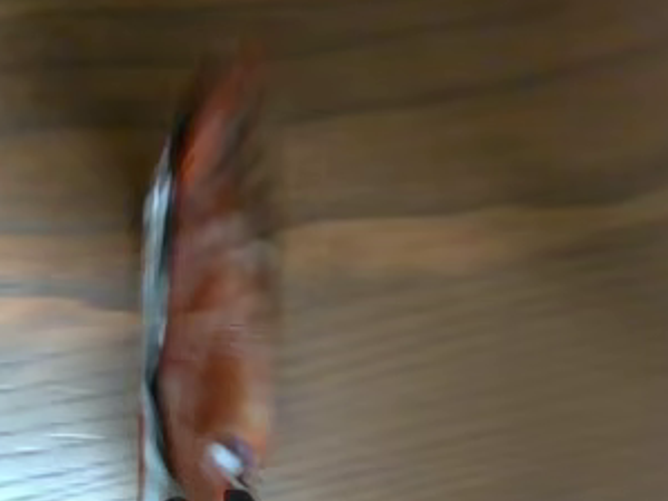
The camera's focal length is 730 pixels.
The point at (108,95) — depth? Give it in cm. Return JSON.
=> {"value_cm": 17.3}
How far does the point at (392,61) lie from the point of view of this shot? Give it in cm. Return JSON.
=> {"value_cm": 20.1}
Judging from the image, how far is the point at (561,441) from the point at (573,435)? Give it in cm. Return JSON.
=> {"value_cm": 0.4}
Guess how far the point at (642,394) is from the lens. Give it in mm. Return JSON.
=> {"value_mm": 235}
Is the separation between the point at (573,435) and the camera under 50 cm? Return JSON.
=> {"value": true}
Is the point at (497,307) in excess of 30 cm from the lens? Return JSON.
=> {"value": false}
